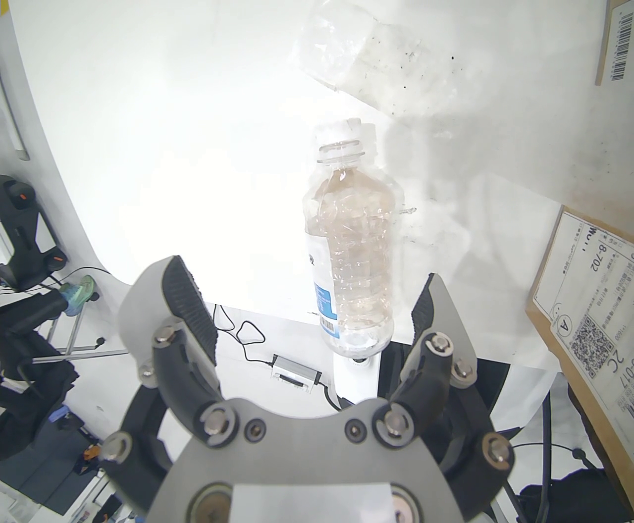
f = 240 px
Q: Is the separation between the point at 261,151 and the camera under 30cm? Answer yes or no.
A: yes
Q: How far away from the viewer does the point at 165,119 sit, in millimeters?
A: Relative to the camera, the point at 165,119 sits at a depth of 214mm.
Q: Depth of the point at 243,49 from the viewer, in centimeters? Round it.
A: From the viewpoint of this photo, the point at 243,49 is 17cm away.
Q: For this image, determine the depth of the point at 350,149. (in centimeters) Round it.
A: The z-distance from the camera to the point at 350,149 is 18cm.
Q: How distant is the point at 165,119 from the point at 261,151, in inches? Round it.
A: From the point at 261,151 to the point at 165,119 it is 4in.
